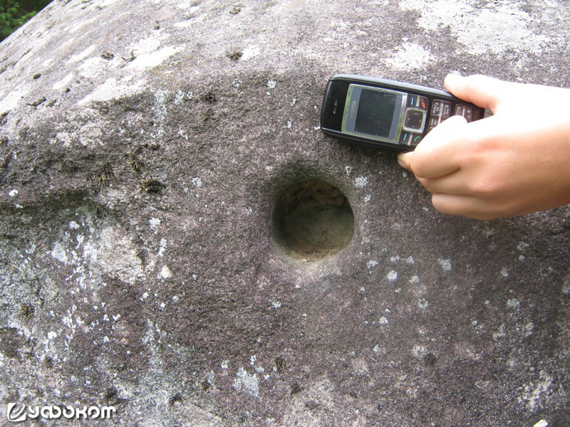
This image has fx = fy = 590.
The phone screen seen at 372,112: how wide? 3.1 centimeters.
I'd like the distance from the camera to the mobile phone. 35.7 centimeters.
Width across the dark cavity inside hole seen at 312,220, please. 5.9 centimeters.
With the gripper opened to 2 centimeters, will the mobile phone fit between the fingers? True or false? False.
Looking at this picture, how long is the mobile phone? 9.9 centimeters.
